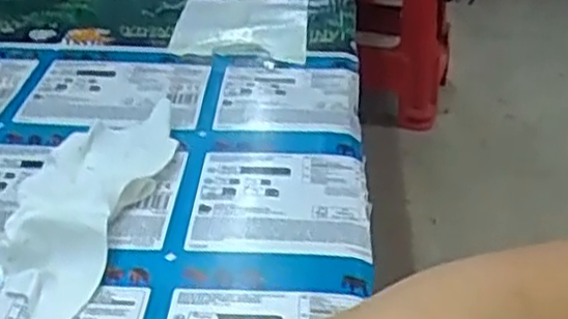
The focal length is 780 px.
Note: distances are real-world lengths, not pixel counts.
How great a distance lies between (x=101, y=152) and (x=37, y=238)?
113 millimetres

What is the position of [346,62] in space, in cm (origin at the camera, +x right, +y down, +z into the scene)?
(5.3, -8.2, 66.4)

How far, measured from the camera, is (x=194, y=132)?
1.827 feet

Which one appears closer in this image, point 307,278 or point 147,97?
point 307,278

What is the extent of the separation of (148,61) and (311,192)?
0.775ft

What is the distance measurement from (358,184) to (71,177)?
0.591 feet

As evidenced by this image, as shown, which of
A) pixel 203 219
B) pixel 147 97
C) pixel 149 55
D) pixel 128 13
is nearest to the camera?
pixel 203 219

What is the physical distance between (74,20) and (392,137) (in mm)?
1438

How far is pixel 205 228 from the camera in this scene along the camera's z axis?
45.7 cm

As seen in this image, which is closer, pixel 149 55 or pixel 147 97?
pixel 147 97

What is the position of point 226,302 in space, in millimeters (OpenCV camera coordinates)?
(-29, 73, 400)

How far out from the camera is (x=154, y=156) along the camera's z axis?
510 mm

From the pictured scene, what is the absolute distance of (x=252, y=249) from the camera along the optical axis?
0.44 meters

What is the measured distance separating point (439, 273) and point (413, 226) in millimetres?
1449

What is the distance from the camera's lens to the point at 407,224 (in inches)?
68.28

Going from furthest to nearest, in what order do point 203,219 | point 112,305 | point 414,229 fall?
1. point 414,229
2. point 203,219
3. point 112,305

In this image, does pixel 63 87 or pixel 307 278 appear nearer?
pixel 307 278

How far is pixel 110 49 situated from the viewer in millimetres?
680

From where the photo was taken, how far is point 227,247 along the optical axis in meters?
0.44

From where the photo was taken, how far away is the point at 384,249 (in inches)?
66.58

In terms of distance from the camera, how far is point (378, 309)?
0.29m

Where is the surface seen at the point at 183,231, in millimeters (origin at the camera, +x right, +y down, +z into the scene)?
(-58, 42, 452)

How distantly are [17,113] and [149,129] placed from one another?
11.8 centimetres
